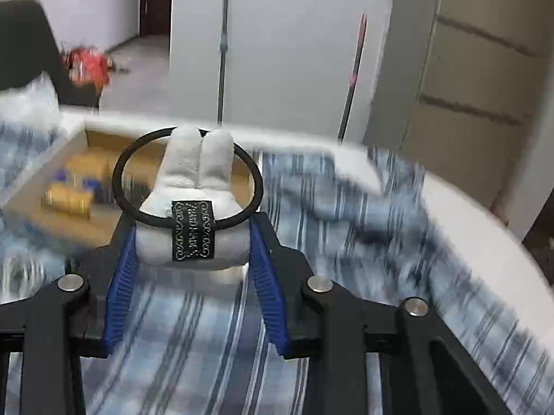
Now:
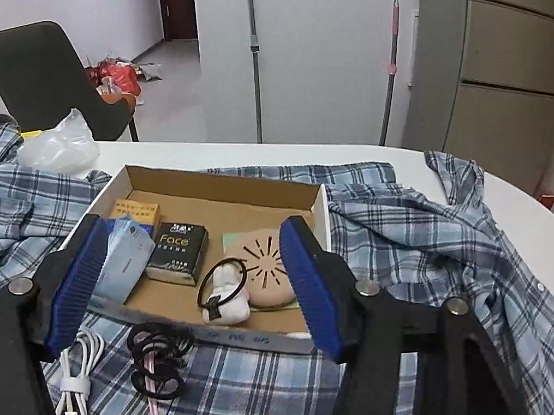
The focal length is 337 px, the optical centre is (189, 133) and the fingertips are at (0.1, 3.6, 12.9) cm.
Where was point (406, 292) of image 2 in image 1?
[333, 261]
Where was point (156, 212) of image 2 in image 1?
[106, 167]
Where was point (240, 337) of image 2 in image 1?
[167, 276]
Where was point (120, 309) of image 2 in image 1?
[61, 239]
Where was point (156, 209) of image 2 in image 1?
[105, 165]
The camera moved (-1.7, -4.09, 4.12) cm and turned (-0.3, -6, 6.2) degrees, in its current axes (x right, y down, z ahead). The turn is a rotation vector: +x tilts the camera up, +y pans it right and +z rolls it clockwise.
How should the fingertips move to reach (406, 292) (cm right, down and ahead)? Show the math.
Same point in image 1: (333, 261)
Lens distortion: too large to triangulate
Depth ≈ 24.0 cm
Right of the camera ≈ 20.3 cm
Down from the camera ≈ 14.9 cm
From the fingertips = (right, down, depth) − fingertips = (20.3, 14.9, 24.0) − (0.1, 3.6, 12.9) = (20.2, 11.3, 11.1) cm
Between the fingers? no
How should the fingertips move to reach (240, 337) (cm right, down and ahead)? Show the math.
Same point in image 1: (167, 276)
Lens distortion: too large to triangulate
Depth ≈ 22.0 cm
Right of the camera ≈ 3.8 cm
Down from the camera ≈ 15.6 cm
From the fingertips = (right, down, depth) − fingertips = (3.8, 15.6, 22.0) − (0.1, 3.6, 12.9) = (3.7, 12.0, 9.1) cm
Between the fingers? no
